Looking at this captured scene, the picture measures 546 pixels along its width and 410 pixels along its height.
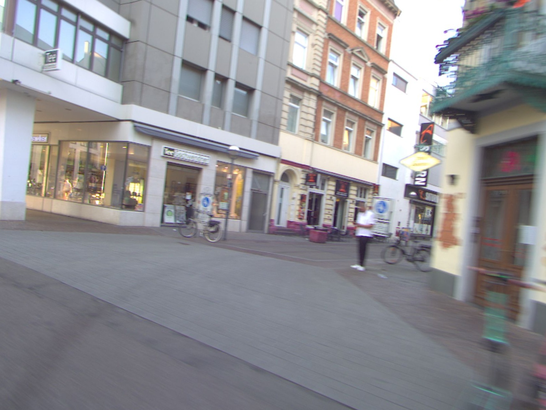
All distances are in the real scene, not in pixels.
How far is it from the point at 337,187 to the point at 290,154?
198 inches

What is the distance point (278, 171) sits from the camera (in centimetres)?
1924

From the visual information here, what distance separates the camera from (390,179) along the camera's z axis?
89.6ft

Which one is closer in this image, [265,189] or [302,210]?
[265,189]

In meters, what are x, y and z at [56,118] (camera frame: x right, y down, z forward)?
(-9.50, -3.67, 14.86)

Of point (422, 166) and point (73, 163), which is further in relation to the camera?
point (73, 163)

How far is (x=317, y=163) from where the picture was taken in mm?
21336

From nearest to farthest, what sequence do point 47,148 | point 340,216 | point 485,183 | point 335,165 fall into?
point 485,183 → point 47,148 → point 335,165 → point 340,216

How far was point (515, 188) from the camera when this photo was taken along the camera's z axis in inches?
242

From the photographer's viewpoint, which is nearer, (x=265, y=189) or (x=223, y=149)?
(x=223, y=149)

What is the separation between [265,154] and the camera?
18.2 m

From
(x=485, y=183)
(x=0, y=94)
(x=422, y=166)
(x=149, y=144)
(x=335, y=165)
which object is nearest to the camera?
(x=485, y=183)

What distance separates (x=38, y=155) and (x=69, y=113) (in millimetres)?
9107

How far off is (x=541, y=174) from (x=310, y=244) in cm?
1199

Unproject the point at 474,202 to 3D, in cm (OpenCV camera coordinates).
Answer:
(410, -6, 686)

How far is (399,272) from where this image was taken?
32.3ft

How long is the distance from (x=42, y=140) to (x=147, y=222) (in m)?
7.07

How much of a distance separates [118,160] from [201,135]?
5.82 meters

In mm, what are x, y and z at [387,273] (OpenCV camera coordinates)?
(3252, 1886, 9541)

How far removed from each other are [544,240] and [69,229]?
41.7 feet

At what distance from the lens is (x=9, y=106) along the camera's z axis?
1127 cm

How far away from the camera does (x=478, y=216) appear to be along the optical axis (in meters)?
6.85

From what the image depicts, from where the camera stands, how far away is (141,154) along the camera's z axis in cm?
1471
